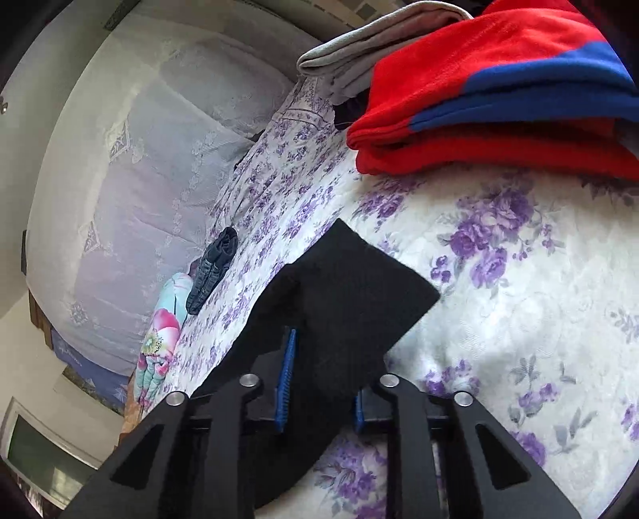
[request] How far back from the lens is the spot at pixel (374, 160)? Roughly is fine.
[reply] 0.17 meters.
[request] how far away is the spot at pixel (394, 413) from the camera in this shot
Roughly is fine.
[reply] 0.06 meters.
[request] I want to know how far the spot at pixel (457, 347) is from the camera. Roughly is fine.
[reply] 0.07 meters.
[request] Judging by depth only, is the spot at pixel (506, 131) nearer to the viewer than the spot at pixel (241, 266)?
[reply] Yes.
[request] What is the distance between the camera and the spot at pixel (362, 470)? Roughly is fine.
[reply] 0.07 meters.
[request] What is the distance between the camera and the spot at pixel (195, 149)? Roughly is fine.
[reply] 0.67 meters.
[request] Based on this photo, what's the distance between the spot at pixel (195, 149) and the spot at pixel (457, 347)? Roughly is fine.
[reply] 0.88 meters.
